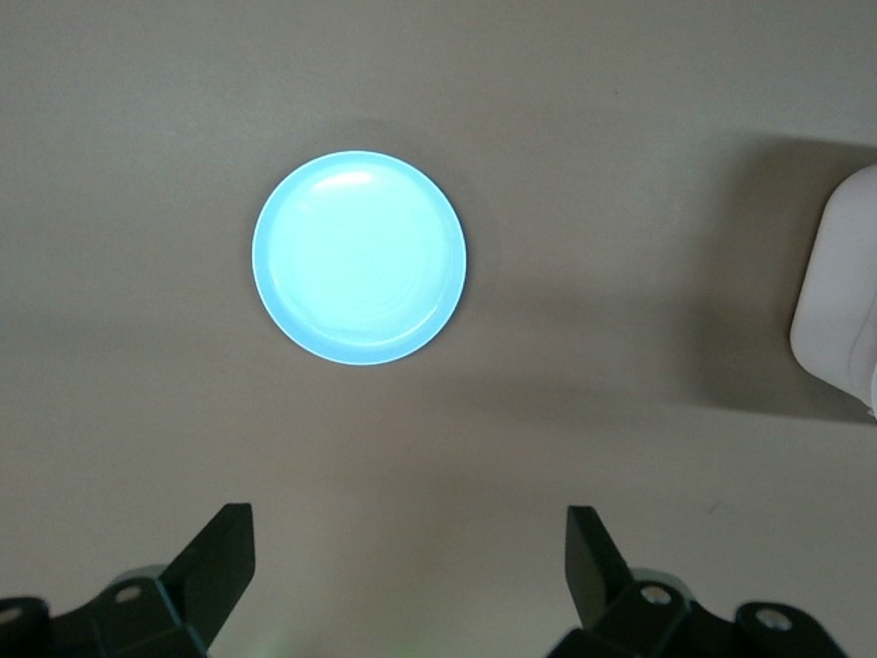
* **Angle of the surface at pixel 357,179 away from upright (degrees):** 82
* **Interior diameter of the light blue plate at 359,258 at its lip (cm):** 17.4
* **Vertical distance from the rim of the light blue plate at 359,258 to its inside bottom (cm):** 1.2
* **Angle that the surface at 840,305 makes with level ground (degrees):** 82
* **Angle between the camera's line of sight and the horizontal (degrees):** 77
